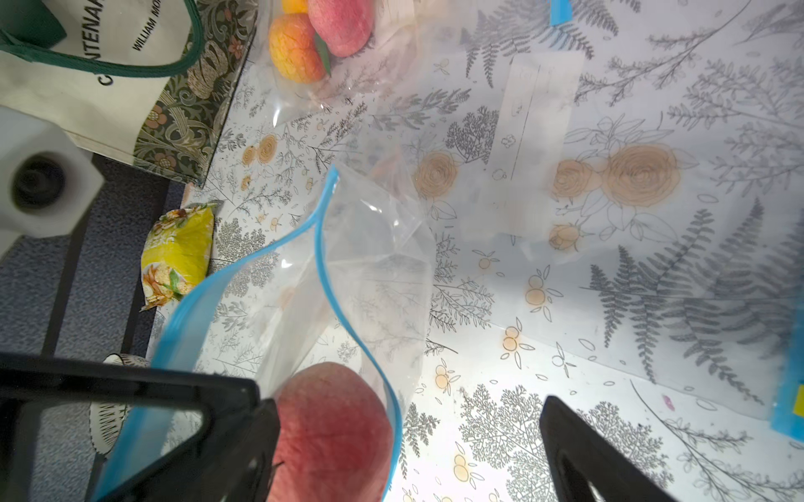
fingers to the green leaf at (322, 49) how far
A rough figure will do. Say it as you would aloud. thirty-four centimetres
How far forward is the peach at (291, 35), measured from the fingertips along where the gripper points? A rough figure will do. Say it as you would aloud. thirty centimetres
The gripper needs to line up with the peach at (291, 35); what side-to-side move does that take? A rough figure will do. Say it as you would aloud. twelve centimetres left
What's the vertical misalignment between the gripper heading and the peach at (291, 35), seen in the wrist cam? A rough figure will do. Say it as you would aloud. fifteen centimetres up
